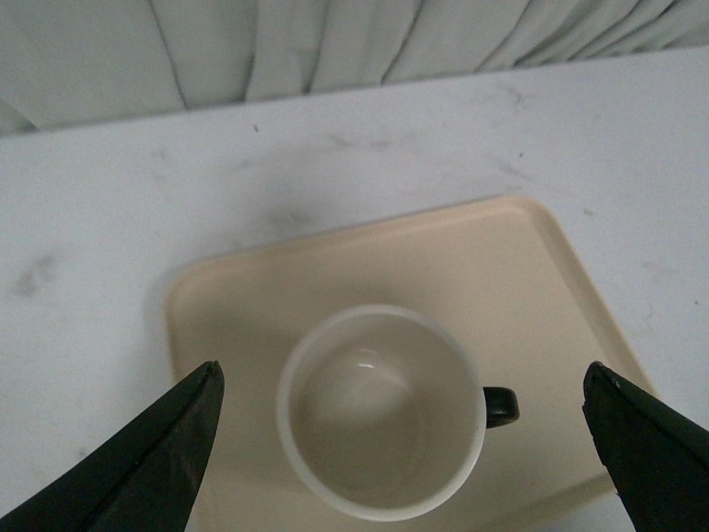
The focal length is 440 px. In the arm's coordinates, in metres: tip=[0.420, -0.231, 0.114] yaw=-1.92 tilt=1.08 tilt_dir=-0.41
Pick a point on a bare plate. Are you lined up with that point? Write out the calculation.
Bare plate: at (491, 268)
Going straight down, the gripper lands at: (323, 472)
Error right in the picture: about 0.118 m
Error up in the picture: about 0.144 m
Picture right, in the arm's axes = (cos(yaw), sin(yaw)) = (cos(-1.92), sin(-1.92)) = (-0.342, -0.940)
Picture up, in the arm's axes = (-sin(yaw), cos(yaw)) = (0.940, -0.342)
Move = error right * picture right + error up * picture up = 0.118 * (-0.342, -0.940) + 0.144 * (0.940, -0.342) = (0.095, -0.160) m
Target = tip + move = (0.420, -0.231) + (0.095, -0.160) = (0.515, -0.391) m
Length of the move = sqrt(0.095^2 + (-0.160)^2) = 0.186 m
Lined up (within 0.02 m)? 0.186 >= 0.02, so no
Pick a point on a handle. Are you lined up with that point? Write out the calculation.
Handle: at (501, 399)
Going straight down, the gripper lands at: (323, 472)
Error right in the picture: about 0.081 m
Error up in the picture: about 0.027 m
Picture right, in the arm's axes = (cos(yaw), sin(yaw)) = (cos(-1.92), sin(-1.92)) = (-0.342, -0.940)
Picture up, in the arm's axes = (-sin(yaw), cos(yaw)) = (0.940, -0.342)
Move = error right * picture right + error up * picture up = 0.081 * (-0.342, -0.940) + 0.027 * (0.940, -0.342) = (-0.002, -0.085) m
Target = tip + move = (0.420, -0.231) + (-0.002, -0.085) = (0.418, -0.316) m
Length of the move = sqrt((-0.002)^2 + (-0.085)^2) = 0.085 m
Lined up (within 0.02 m)? 0.085 >= 0.02, so no
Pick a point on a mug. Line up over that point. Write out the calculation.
Mug: at (384, 409)
Going straight down, the gripper lands at: (323, 472)
Error right in the picture: about 0.036 m
Error up in the picture: about 0.036 m
Picture right, in the arm's axes = (cos(yaw), sin(yaw)) = (cos(-1.92), sin(-1.92)) = (-0.342, -0.940)
Picture up, in the arm's axes = (-sin(yaw), cos(yaw)) = (0.940, -0.342)
Move = error right * picture right + error up * picture up = 0.036 * (-0.342, -0.940) + 0.036 * (0.940, -0.342) = (0.022, -0.046) m
Target = tip + move = (0.420, -0.231) + (0.022, -0.046) = (0.442, -0.277) m
Length of the move = sqrt(0.022^2 + (-0.046)^2) = 0.051 m
Lined up already (within 0.02 m)? 0.051 >= 0.02, so no
